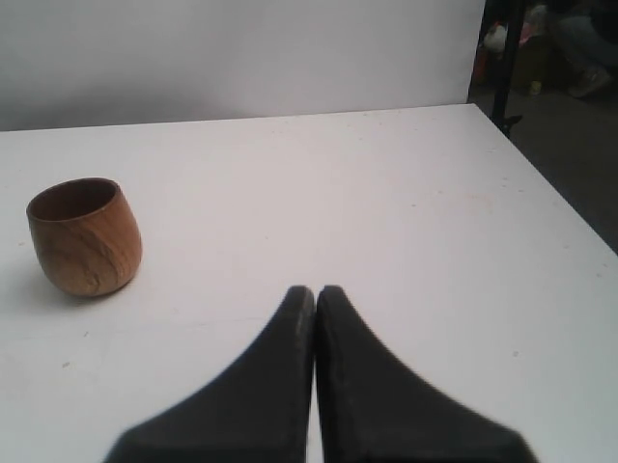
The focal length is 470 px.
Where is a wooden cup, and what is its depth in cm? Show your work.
Pixel: (84, 231)
Endpoints: (70, 182), (102, 293)
Size in the image = sqrt((102 - 70)**2 + (293 - 182)**2) = 116 px
Real size ~ 9.3 cm
Distance = focal length * real size / size in the image = 470 * 9.3 / 116 = 37.7 cm
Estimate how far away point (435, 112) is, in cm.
70.5
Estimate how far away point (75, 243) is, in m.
0.348
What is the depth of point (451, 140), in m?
0.623
